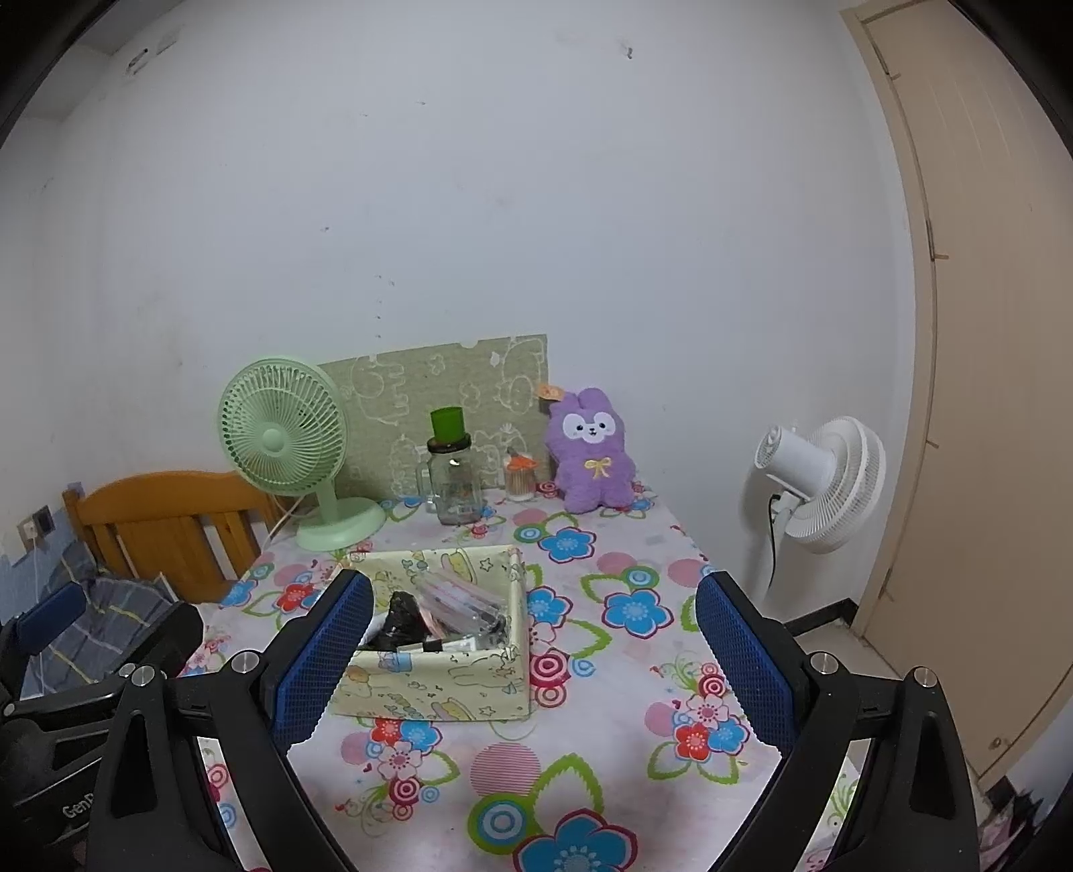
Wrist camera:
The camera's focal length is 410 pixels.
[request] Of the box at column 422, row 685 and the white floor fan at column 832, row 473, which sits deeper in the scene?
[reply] In this photo, of the box at column 422, row 685 and the white floor fan at column 832, row 473, the more distant one is the white floor fan.
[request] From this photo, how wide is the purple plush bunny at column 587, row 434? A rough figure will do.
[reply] Side to side, the width of the purple plush bunny at column 587, row 434 is about 119 mm.
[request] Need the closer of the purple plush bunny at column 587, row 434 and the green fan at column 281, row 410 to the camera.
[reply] Of the two, the purple plush bunny at column 587, row 434 and the green fan at column 281, row 410, the one nearest the camera is the green fan.
